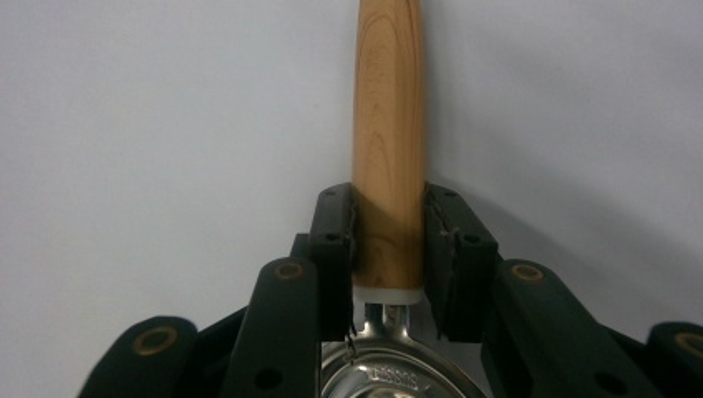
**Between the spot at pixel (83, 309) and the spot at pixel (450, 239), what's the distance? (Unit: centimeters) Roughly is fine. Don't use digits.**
fourteen centimetres

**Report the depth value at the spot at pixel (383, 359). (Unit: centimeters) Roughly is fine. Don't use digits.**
nine centimetres

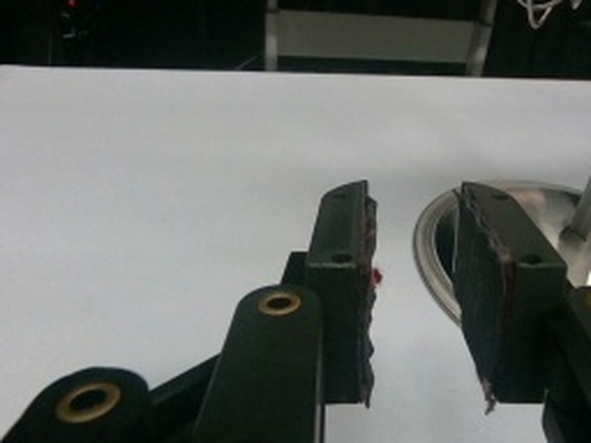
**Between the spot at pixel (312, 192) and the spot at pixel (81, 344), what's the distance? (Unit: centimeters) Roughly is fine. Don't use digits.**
thirteen centimetres

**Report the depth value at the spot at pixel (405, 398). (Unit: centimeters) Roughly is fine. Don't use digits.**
sixteen centimetres

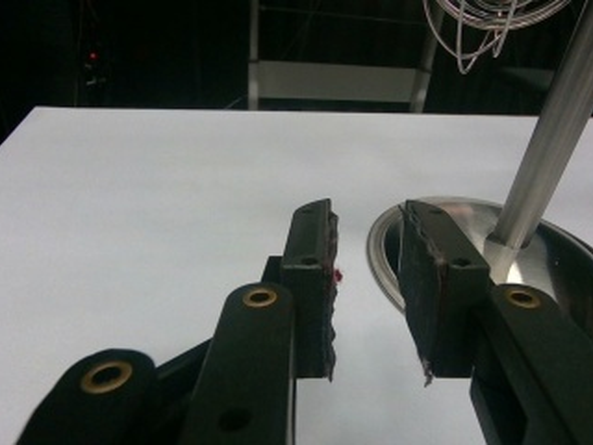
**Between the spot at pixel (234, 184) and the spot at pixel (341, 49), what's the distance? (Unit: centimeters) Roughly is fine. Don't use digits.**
one hundred sixty-one centimetres

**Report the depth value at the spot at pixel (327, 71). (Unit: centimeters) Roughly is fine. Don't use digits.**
one hundred sixty centimetres

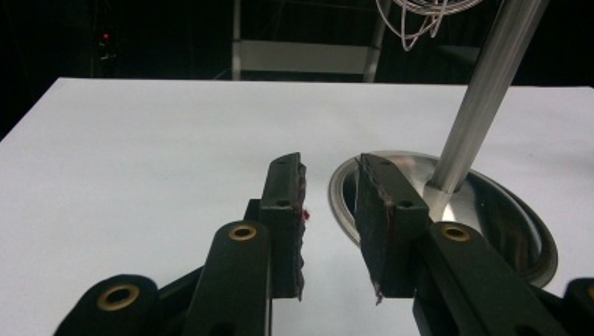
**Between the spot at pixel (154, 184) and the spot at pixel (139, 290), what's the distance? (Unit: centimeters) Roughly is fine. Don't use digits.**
seventeen centimetres

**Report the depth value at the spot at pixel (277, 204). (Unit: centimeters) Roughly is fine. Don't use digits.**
eight centimetres

